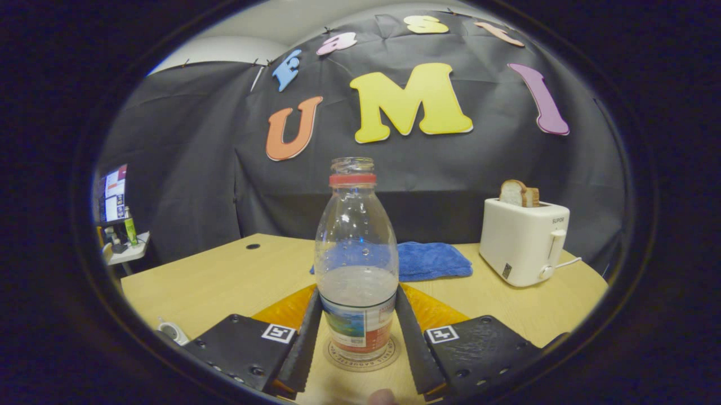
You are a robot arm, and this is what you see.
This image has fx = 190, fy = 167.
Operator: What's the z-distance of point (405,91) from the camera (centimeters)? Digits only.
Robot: 43.4
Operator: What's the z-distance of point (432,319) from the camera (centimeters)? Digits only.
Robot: 8.9
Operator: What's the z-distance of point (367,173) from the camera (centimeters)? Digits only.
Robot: 11.5
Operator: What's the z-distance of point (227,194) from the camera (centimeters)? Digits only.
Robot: 81.3
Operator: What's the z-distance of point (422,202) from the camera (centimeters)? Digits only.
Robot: 50.6
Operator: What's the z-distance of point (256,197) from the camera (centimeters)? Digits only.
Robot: 81.2
